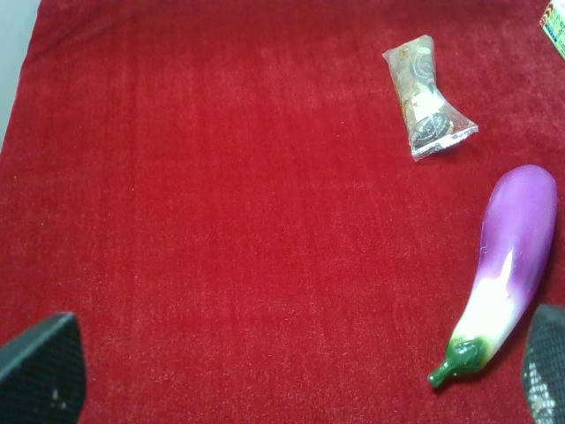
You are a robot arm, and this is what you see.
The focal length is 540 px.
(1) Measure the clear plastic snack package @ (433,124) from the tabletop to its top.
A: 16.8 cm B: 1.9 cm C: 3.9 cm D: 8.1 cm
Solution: C
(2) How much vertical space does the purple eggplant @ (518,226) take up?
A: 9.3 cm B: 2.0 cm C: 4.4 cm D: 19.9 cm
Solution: C
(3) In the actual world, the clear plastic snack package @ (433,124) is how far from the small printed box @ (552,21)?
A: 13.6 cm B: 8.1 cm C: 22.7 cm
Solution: C
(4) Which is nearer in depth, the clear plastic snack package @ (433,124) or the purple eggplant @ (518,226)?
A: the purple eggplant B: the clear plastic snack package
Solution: A
